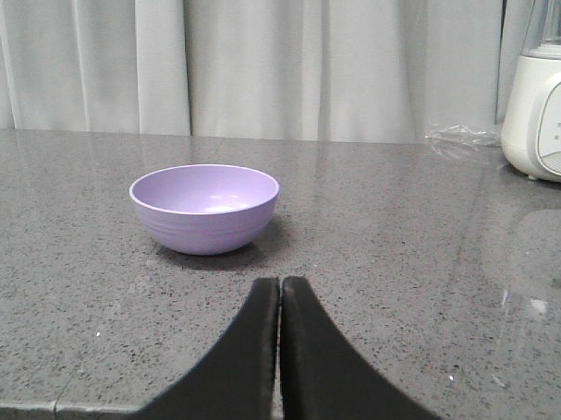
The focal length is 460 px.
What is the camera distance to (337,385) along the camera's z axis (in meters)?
0.072

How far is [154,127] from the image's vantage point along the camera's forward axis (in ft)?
2.778

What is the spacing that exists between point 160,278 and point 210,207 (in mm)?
111

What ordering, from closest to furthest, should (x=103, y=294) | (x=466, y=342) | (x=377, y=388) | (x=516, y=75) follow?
(x=377, y=388) < (x=466, y=342) < (x=103, y=294) < (x=516, y=75)

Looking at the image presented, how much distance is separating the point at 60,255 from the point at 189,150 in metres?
0.369

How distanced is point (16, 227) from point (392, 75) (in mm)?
624

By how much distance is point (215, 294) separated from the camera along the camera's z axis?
35.8 cm

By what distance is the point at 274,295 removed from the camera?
10.4cm

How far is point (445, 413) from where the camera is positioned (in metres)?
0.258

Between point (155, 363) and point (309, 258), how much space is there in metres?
0.174

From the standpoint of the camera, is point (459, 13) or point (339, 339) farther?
point (459, 13)

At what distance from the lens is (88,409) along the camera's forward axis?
0.255 meters

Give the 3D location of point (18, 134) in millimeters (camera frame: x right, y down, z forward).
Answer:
(-460, -134, 815)

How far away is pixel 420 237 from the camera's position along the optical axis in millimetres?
465

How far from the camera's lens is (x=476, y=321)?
336 mm

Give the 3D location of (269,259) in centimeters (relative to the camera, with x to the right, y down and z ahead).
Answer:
(-1.0, 4.5, 41.2)

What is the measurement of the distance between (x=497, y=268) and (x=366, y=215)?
14.9 centimetres

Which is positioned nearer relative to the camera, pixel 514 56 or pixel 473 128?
pixel 514 56

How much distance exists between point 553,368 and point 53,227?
0.441 m

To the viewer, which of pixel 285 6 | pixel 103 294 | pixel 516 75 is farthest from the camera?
pixel 285 6

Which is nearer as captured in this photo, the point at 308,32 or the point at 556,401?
the point at 556,401

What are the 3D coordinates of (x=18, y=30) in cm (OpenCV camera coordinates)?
(-44.7, -30.8, 78.6)

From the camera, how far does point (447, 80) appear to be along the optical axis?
82.5cm
